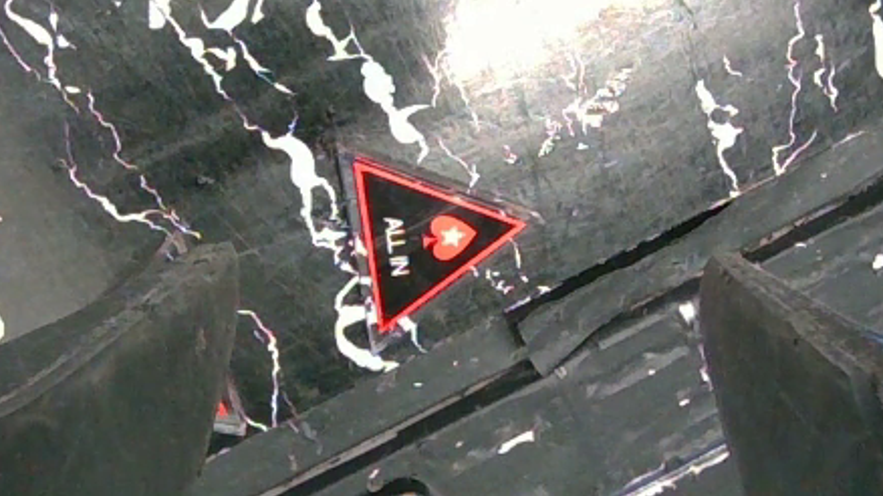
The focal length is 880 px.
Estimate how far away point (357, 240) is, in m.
0.27
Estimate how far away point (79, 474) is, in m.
0.09
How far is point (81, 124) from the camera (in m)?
0.25
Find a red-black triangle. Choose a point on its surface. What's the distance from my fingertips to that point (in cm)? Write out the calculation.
Where the fingertips would meet: at (464, 265), depth ≈ 14.9 cm
Red-black triangle: at (438, 232), depth ≈ 27.7 cm
Ahead = object depth - fingertip depth = 27.7 - 14.9 = 12.8 cm
Right of the fingertips ≈ -1.0 cm
Down from the fingertips ≈ 0.5 cm
Total distance = sqrt(ahead^2 + right^2 + down^2) = sqrt(12.8^2 + (-1.0)^2 + 0.5^2) = 12.8 cm
